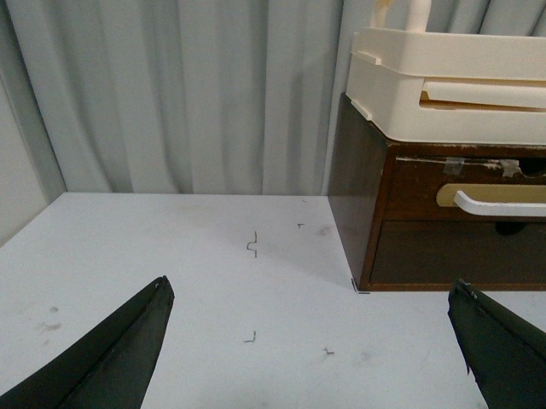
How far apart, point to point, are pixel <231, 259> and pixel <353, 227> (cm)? Around 19.1cm
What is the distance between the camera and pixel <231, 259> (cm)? Around 52.9cm
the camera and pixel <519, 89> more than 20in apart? No
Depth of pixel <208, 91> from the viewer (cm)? Around 58.7cm
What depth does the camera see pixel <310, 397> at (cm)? Around 34.1cm
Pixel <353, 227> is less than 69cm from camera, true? Yes
